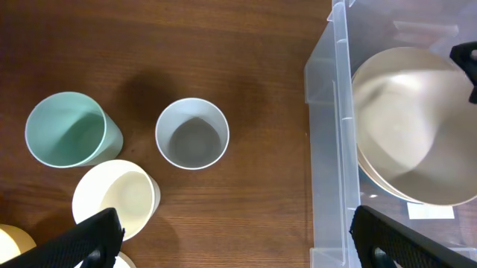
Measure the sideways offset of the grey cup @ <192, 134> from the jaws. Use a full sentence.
The left/right gap between the gripper fingers and the grey cup @ <192, 134> measures 0.063 m to the left.
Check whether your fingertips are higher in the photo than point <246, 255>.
Yes.
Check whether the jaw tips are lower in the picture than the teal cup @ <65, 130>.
Yes.
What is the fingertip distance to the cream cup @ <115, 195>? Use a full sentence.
Measured from the fingertips, the cream cup @ <115, 195> is 0.256 m away.
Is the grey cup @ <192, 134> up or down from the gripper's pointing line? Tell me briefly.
Move down.
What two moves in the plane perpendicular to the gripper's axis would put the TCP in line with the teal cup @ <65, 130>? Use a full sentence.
Move the gripper 0.210 m to the left and 0.052 m down.
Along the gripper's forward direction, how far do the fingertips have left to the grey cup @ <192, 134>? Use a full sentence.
Moving straight along its axis, the tool tip reaches the level of the grey cup @ <192, 134> after 0.229 m.
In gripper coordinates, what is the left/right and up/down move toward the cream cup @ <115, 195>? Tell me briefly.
Go 0.152 m to the left and 0.127 m down.
